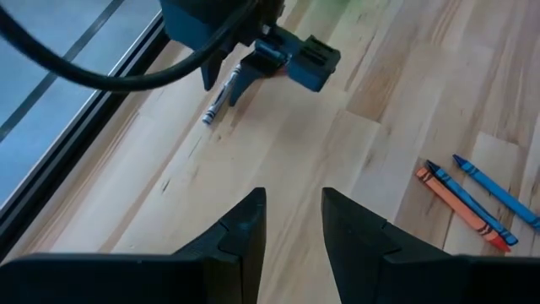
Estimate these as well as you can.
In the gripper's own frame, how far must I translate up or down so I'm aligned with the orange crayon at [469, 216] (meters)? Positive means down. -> 0.075
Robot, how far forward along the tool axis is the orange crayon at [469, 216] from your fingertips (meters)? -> 0.105
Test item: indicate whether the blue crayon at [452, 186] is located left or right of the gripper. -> right
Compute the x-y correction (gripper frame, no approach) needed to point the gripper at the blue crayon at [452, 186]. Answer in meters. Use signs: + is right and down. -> [0.152, 0.055]
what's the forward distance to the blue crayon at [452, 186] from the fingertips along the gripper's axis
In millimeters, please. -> 123
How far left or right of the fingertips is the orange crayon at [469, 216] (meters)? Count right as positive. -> 0.160
